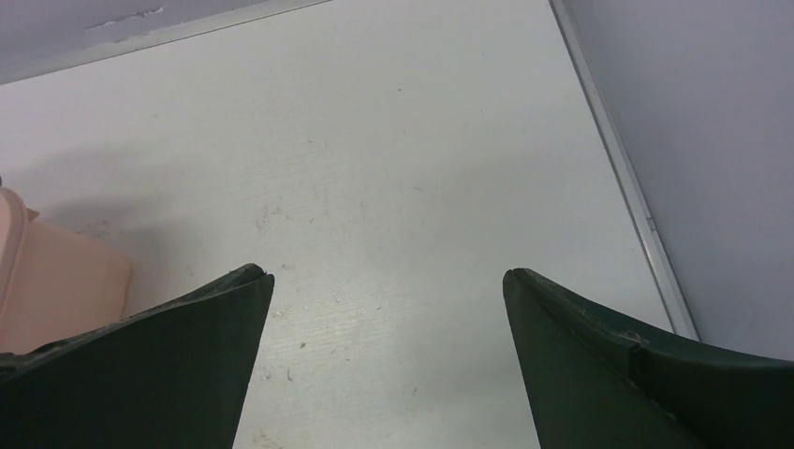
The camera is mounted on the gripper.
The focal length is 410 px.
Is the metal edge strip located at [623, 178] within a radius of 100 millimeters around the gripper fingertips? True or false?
false
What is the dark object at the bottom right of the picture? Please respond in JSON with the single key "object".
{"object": "gripper finger"}
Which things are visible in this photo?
The photo shows two dark gripper fingers, a pale marked surface, a pinkish object at the left edge, and greyish panels along the top left and right sides.
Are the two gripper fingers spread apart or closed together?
The two gripper fingers are spread apart.
